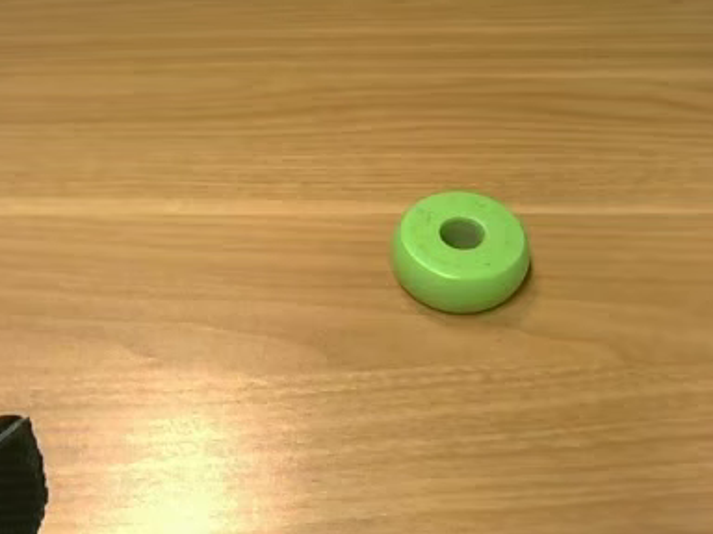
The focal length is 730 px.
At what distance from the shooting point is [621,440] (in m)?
0.236

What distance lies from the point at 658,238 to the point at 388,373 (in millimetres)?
132

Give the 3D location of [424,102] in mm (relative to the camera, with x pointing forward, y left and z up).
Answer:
(368, -35, 85)

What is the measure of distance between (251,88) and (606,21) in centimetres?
22.0

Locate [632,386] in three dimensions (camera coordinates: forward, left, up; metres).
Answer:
(0.250, -0.095, -0.041)

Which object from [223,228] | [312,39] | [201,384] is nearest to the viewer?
[201,384]

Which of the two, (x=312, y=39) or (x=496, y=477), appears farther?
(x=312, y=39)

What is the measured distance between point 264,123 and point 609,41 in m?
0.209

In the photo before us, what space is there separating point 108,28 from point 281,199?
0.615 ft

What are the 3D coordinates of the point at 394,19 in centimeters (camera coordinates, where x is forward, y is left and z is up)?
(42.6, -2.3, 14.9)

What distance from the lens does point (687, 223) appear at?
1.002 ft

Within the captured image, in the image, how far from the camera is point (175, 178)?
327mm

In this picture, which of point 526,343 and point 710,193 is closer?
point 526,343

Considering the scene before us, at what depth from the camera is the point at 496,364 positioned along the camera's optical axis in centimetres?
25.7

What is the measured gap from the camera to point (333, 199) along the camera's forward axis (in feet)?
1.040

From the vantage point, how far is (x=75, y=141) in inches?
13.61

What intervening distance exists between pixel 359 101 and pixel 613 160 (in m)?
0.129

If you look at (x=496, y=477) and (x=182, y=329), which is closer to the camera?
(x=496, y=477)

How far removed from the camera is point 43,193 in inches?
12.62

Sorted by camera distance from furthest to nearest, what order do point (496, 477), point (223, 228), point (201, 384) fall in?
point (223, 228), point (201, 384), point (496, 477)

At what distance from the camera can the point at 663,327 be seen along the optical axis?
0.268 metres

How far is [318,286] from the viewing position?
0.928 ft

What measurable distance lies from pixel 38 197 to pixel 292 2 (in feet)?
0.678
